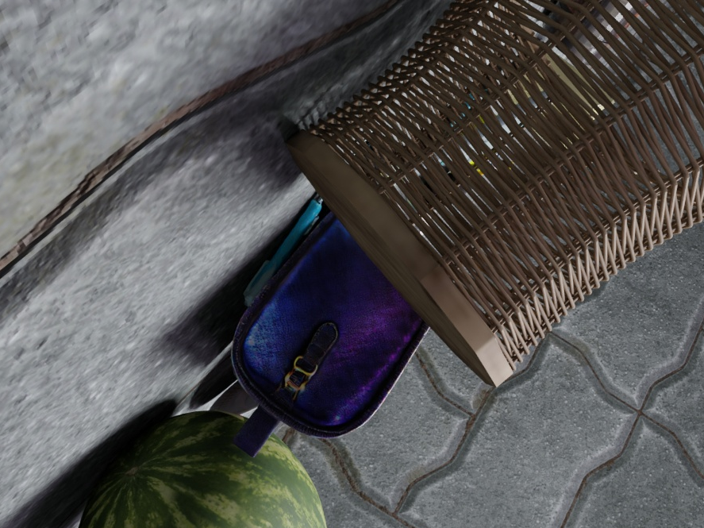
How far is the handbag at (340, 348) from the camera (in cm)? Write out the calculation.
Edges: (381, 272), (235, 444)
Actual span: about 20.0 cm
Span in pixels = sqrt((381 - 235)^2 + (444 - 272)^2) = 226 px
Focal length: about 730 px
Depth = focal length * actual span / span in pixels = 730 * 20.0 / 226 = 64.6 cm
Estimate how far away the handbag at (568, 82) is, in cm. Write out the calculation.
Edges: (509, 90), (607, 113)
Actual span: about 12.4 cm
Span in pixels = sqrt((607 - 509)^2 + (113 - 90)^2) = 101 px
Depth = focal length * actual span / span in pixels = 730 * 12.4 / 101 = 89.6 cm
